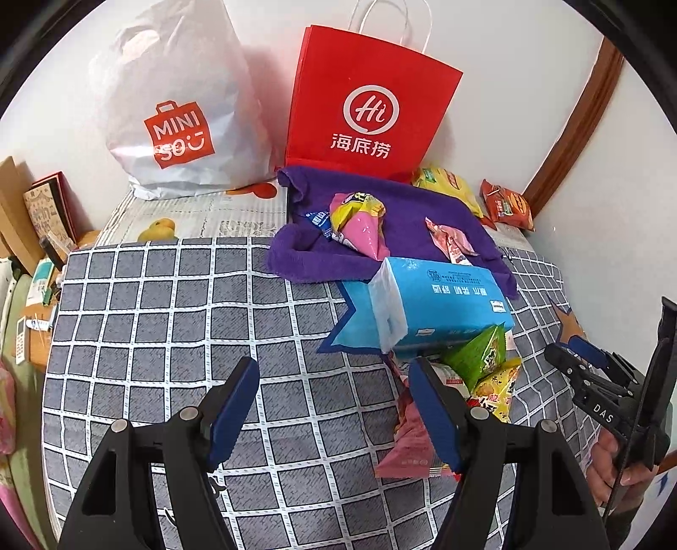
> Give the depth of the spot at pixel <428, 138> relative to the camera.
Somewhere near 346 mm.
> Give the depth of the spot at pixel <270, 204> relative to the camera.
Somewhere near 360 mm.
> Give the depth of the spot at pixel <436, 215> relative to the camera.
Somewhere near 434 mm.
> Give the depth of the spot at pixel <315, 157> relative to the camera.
Somewhere near 373 mm.
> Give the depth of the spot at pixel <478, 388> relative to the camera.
Somewhere near 221 mm.
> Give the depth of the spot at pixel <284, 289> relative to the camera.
Somewhere near 273 mm.
